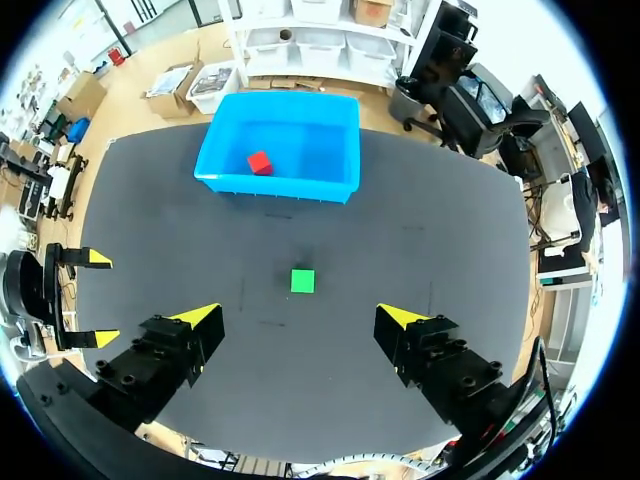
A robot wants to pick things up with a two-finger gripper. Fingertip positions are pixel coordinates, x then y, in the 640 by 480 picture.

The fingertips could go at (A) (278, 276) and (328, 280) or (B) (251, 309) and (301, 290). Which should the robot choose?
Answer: A

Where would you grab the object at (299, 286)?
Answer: [[285, 280], [321, 280]]

